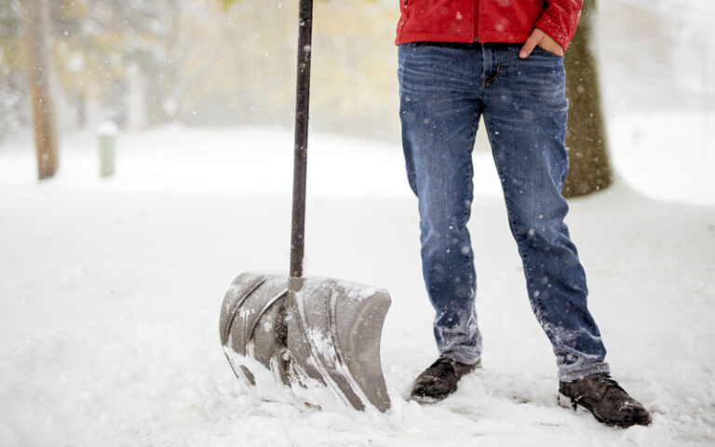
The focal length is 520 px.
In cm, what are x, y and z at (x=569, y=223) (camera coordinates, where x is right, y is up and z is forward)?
(151, 0, 373)

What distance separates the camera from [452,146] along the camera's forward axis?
1.49m

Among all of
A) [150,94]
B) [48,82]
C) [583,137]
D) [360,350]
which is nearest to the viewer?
[360,350]

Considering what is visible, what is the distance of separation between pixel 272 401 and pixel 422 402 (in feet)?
1.43

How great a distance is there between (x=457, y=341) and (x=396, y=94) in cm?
1671

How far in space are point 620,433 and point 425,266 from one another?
665 millimetres

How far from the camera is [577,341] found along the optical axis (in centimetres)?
145

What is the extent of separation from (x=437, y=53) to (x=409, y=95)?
0.46 ft

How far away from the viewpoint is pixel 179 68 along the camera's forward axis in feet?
54.9

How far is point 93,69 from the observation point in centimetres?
1282

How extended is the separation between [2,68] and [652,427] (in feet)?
40.4

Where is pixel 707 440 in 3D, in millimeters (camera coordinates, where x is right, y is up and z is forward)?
(879, -547, 1313)

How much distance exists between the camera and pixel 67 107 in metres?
21.5

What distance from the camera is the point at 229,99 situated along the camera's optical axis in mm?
18656

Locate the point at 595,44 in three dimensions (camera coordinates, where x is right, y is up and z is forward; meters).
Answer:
(2.07, 1.56, 4.54)

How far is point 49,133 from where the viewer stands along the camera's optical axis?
23.5 feet

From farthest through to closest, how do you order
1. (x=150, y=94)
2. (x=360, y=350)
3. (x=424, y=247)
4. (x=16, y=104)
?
(x=150, y=94)
(x=16, y=104)
(x=424, y=247)
(x=360, y=350)

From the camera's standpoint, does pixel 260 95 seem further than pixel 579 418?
Yes

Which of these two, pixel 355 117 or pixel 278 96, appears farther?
pixel 355 117

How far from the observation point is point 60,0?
10.6m

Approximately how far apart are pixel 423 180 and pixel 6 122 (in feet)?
51.7

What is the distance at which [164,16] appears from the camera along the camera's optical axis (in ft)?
52.7
